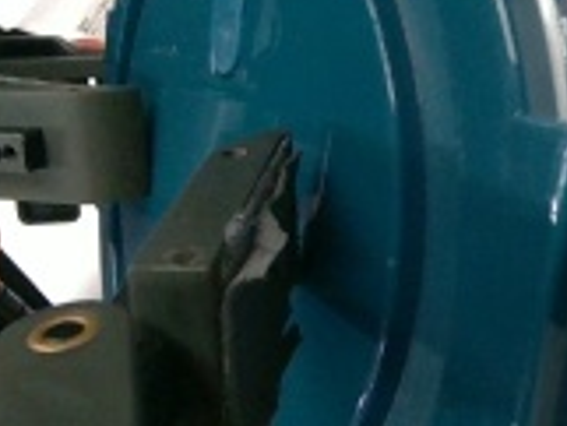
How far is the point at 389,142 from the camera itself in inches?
3.27

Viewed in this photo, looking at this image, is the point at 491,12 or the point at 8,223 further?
the point at 8,223

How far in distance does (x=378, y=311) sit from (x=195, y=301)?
0.026 meters

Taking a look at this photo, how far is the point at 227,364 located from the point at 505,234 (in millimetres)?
28

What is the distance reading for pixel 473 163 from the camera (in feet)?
0.239

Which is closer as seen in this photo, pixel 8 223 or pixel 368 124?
pixel 368 124

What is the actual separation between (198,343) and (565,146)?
36 millimetres

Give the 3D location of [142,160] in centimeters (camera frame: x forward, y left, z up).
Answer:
(18.5, 3.1, 1.3)

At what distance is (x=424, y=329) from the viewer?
83 mm

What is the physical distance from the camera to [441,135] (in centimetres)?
7.7

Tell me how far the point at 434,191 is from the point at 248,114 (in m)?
0.055

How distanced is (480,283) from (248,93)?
0.064 metres

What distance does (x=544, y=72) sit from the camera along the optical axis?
6.8 cm

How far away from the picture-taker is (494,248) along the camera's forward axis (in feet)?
0.234

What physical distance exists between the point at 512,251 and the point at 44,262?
0.370 metres

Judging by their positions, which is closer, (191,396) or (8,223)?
(191,396)

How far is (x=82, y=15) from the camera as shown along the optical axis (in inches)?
15.14

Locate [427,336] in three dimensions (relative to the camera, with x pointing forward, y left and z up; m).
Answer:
(0.083, -0.016, -0.013)

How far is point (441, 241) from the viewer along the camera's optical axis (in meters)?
0.079

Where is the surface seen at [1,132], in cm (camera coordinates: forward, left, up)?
(17.9, 6.0, 1.8)

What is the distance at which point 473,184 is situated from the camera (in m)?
0.073
